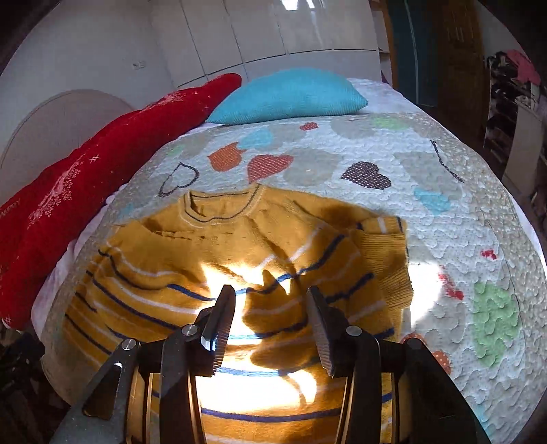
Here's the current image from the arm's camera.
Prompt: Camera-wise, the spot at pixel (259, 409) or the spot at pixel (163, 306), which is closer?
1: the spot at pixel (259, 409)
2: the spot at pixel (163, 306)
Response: 1

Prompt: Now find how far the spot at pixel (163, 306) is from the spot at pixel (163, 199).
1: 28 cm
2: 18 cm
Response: 1

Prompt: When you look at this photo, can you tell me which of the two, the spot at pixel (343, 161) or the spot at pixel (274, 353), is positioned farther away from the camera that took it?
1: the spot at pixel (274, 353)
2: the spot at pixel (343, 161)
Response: 2

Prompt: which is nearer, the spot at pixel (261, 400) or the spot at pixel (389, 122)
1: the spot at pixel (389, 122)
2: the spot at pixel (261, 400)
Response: 2

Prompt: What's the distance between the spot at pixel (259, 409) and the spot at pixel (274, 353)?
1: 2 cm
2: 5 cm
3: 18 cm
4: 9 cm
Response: 2

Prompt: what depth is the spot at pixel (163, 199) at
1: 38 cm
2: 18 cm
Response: 1

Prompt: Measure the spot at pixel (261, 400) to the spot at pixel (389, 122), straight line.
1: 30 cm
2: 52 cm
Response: 2

